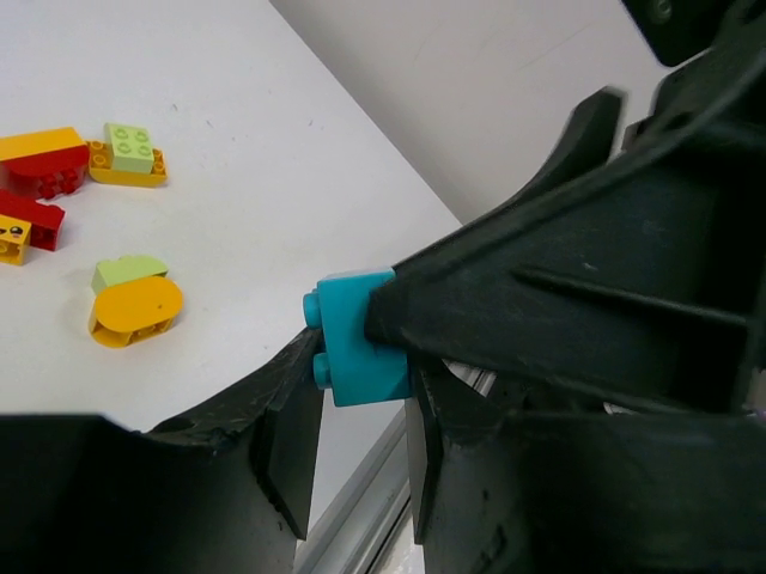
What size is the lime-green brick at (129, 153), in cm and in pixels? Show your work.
Physical span ≈ 4.0 cm
Edges: (129, 127), (129, 171)
Apparent span = 171 − 127 = 44 px
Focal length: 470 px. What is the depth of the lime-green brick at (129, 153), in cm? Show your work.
Depth = focal length × physical span / apparent span = 470 × 4.0 / 44 = 42.7 cm
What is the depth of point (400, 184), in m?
0.679
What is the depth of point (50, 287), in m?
0.346
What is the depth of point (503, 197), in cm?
72.2
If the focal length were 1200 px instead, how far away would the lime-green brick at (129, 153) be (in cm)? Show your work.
Depth = focal length × physical span / apparent span = 1200 × 4.0 / 44 = 109.1 cm
